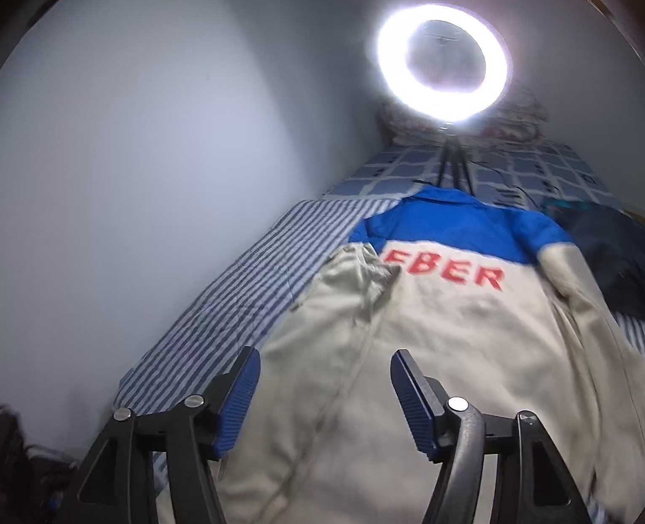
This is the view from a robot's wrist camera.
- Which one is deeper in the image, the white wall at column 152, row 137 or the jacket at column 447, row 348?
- The white wall.
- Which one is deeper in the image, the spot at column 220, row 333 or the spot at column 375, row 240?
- The spot at column 375, row 240.
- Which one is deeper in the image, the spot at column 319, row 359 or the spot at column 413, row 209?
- The spot at column 413, row 209.
